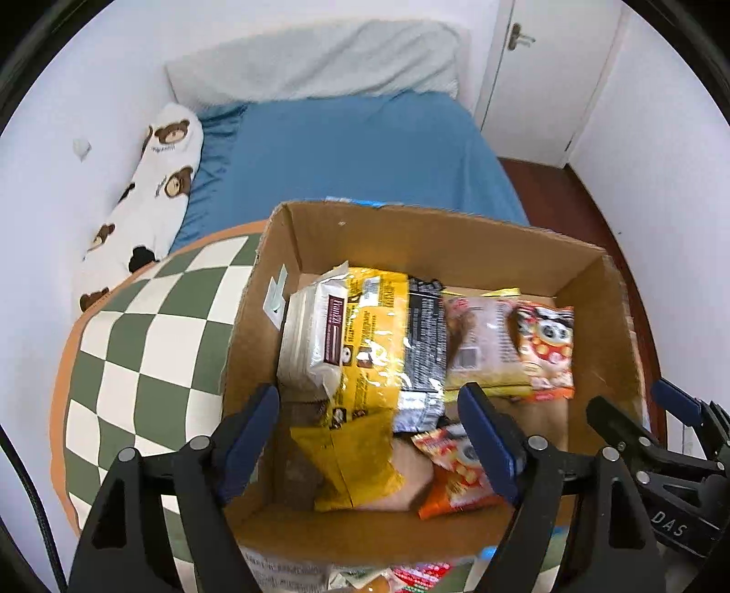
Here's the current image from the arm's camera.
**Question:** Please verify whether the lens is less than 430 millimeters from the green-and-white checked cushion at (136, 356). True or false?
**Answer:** True.

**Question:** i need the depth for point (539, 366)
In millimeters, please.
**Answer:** 236

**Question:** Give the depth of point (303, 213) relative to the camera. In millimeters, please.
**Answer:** 201

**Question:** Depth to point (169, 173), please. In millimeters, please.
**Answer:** 782

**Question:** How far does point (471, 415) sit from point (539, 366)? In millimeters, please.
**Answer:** 199

